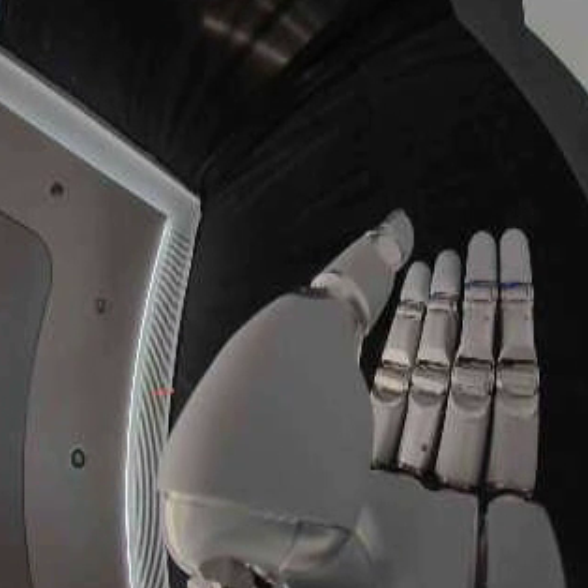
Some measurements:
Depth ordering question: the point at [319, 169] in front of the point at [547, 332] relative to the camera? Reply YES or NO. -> NO
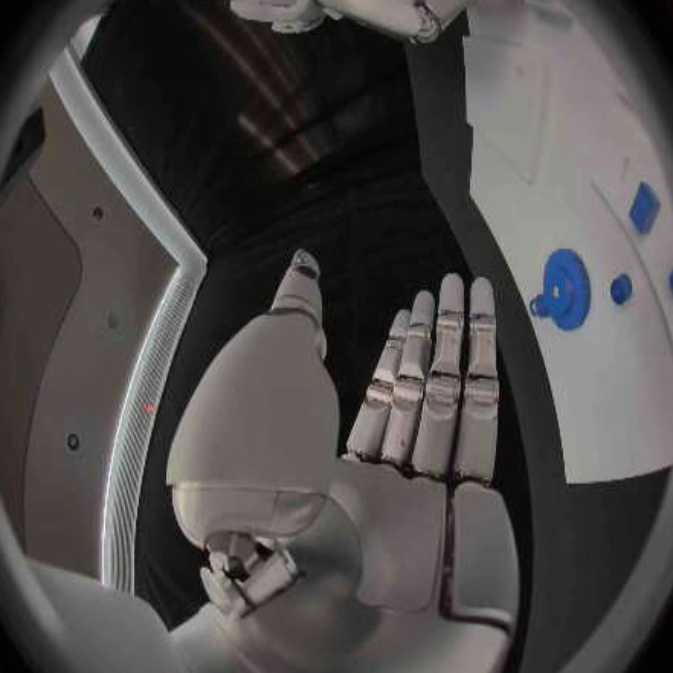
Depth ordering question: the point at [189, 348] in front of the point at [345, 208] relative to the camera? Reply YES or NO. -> NO
